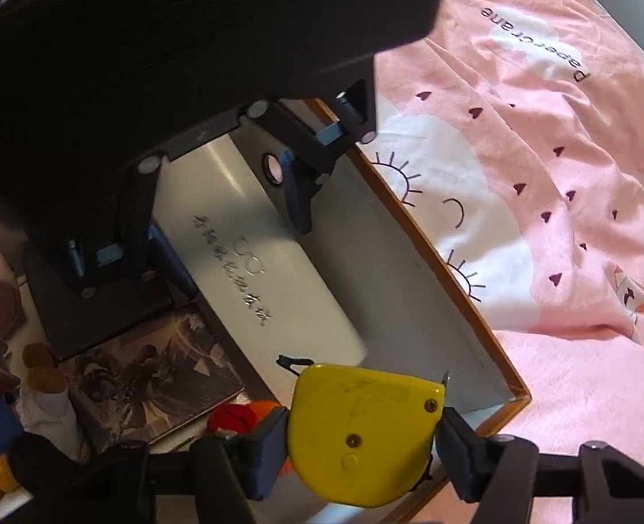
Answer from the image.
Depth check: is the spot at 303,339 in front of the spot at 4,442 from the camera's point of view?
Answer:
No.
Between the spot at 4,442 and the yellow tape measure seen at 367,434, how far is it?
Answer:
0.164 m.
depth from camera for the yellow tape measure seen at 367,434
Answer:
0.128 m.
Tell me how far it is between the spot at 407,38 and the spot at 587,91.
Answer:
0.539 m.
